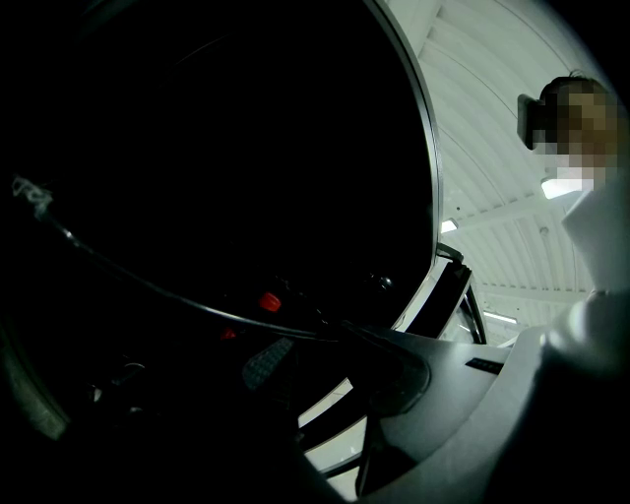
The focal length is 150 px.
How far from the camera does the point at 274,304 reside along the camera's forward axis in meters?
0.18

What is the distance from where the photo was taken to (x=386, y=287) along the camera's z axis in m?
0.21

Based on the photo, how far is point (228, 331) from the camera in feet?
0.52

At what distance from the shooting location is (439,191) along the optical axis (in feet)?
0.37

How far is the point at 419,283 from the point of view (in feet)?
0.65

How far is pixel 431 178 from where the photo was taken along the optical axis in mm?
95

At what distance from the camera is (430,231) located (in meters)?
0.14
